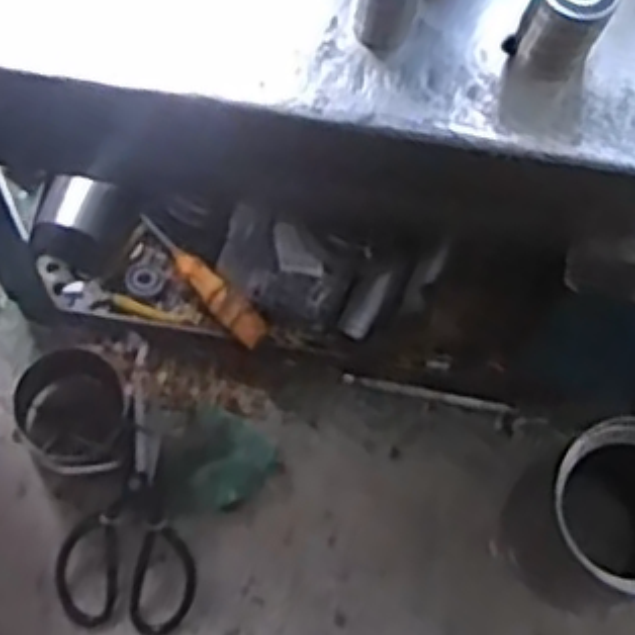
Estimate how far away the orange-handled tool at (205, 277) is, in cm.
98.3
